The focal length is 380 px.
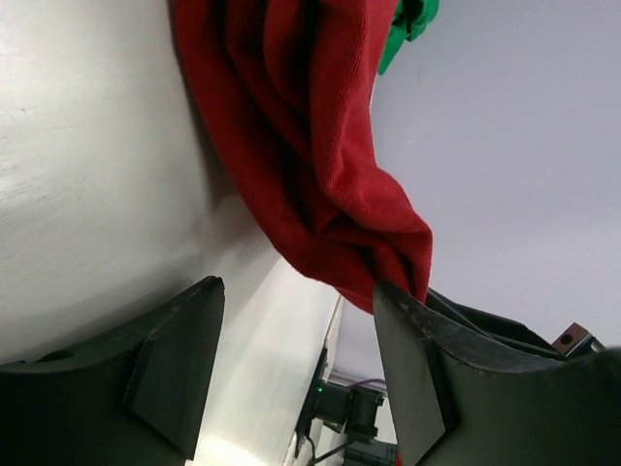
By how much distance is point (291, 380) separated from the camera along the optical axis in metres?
0.448

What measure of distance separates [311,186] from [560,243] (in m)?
0.760

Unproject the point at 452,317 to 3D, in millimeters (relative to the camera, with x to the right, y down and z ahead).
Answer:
(62, 36, 169)

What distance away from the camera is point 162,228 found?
0.116m

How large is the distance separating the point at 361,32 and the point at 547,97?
689mm

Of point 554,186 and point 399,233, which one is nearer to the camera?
point 399,233

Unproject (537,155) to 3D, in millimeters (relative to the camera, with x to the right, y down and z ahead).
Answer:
(403, -149, 678)

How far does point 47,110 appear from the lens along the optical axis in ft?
0.226

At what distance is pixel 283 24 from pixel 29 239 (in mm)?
77

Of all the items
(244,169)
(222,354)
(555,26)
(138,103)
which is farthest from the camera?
(555,26)

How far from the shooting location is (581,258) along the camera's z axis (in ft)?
2.400

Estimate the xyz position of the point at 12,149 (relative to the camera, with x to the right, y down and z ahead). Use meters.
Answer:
(-0.052, -0.015, 0.064)

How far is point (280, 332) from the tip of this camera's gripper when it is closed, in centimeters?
19.2

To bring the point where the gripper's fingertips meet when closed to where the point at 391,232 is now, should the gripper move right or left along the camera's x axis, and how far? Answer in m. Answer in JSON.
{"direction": "right", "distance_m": 0.035}

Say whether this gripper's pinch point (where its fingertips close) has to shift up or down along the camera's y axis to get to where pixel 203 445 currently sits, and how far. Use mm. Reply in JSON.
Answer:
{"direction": "down", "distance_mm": 90}

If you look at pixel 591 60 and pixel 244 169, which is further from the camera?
pixel 591 60

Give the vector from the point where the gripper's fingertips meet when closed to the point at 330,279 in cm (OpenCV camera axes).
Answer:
(1.3, 0.1, 0.8)

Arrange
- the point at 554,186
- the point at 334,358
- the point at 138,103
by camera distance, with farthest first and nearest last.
the point at 334,358, the point at 554,186, the point at 138,103

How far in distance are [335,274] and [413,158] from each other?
62.8cm

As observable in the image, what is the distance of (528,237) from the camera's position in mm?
742

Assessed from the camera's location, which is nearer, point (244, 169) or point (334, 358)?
point (244, 169)

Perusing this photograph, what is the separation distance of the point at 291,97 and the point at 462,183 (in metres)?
0.688

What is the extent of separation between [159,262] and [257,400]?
215 mm

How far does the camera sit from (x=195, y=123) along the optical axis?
0.122 m

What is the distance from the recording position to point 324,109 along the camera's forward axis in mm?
104

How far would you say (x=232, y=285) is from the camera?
0.613 feet

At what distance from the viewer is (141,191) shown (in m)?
0.101
